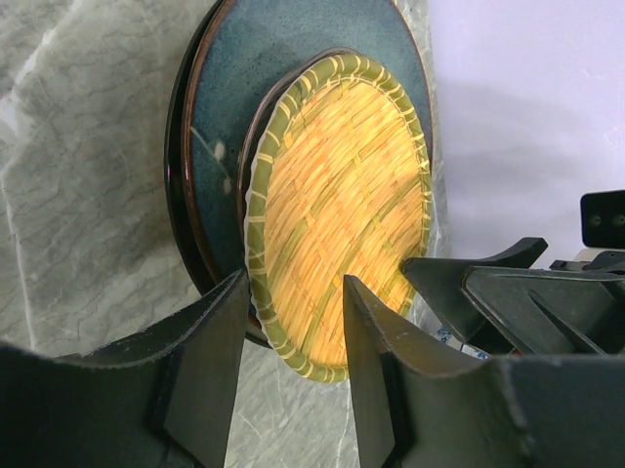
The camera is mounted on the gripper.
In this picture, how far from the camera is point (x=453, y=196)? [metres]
0.490 meters

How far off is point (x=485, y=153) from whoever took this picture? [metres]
0.442 meters

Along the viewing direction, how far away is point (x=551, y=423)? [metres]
0.030 meters

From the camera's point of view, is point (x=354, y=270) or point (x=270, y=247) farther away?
point (x=354, y=270)

